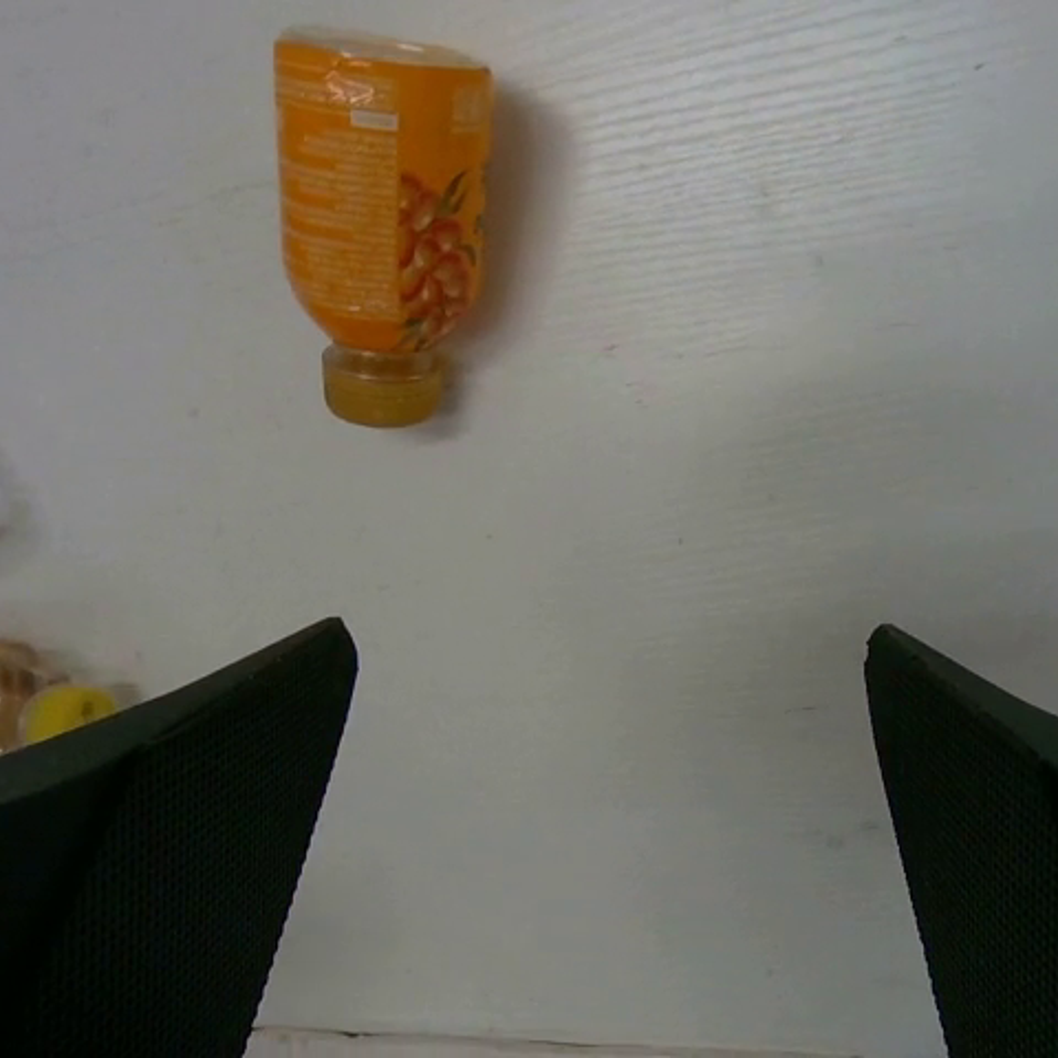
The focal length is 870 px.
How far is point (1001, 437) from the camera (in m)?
0.28
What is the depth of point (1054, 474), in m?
0.28
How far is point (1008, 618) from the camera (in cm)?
29.3
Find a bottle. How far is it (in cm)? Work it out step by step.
Position in the image: (382, 120)
Edges: (283, 227), (481, 227)
Apparent size = 481 - 283 = 198 px
True size ≈ 5.9 cm
Distance from the camera = focal length × true size / apparent size = 870 × 5.9 / 198 = 25.9 cm
